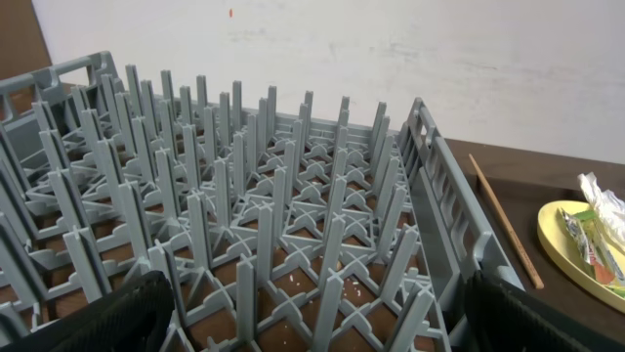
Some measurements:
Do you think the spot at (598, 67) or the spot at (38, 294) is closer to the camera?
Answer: That would be the spot at (38, 294).
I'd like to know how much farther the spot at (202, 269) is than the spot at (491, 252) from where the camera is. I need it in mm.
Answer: It's 49 mm deeper.
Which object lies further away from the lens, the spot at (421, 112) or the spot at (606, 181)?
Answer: It would be the spot at (606, 181).
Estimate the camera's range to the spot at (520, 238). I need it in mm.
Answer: I'd estimate 375 mm.
